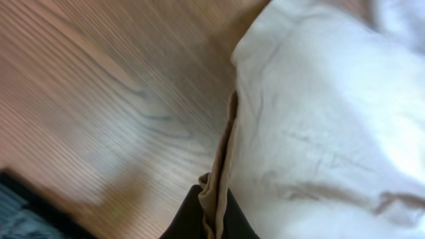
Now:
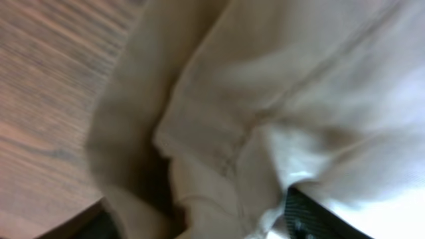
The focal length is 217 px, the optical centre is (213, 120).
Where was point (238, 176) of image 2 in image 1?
[223, 118]
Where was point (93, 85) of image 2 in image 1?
[182, 65]
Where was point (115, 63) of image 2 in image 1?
[196, 59]
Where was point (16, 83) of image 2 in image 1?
[150, 57]
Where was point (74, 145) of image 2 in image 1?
[154, 91]
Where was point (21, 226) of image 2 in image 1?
[54, 156]
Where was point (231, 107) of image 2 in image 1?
[227, 87]
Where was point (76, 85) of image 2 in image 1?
[175, 64]
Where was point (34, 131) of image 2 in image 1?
[137, 81]
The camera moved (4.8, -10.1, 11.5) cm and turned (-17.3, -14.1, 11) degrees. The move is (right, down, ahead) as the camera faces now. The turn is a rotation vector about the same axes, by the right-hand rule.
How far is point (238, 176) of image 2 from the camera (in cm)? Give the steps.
Match in image 1: (223, 118)
Lens distortion: small
Without the rotation = (223, 118) rotated by (17.3, 14.1, -11) degrees = (273, 41)
Disparity in y = 41 - 176 = -135 px
Pixels from centre = 41 - 120 = -79 px
Depth = (focal length · move down - pixels from centre · move ahead) / disparity = (217 · (-10.1) - (-79) · 11.5) / (-135) = (-2191.7 - (-908.5)) / (-135) = -1283.2 / (-135) = 9.5 cm
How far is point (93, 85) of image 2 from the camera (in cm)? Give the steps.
Match in image 1: (182, 65)
Lens distortion: small
Without the rotation = (182, 65) rotated by (17.3, 14.1, -11) degrees = (217, -9)
Disparity in x = 217 - 93 = 124 px
Pixels from centre = 217 - 213 = 4 px
Depth = (focal length · move right - pixels from centre · move ahead) / disparity = (217 · 4.8 - 4 · 11.5) / 124 = (1041.6 - 46) / 124 = 995.6 / 124 = 8.0 cm
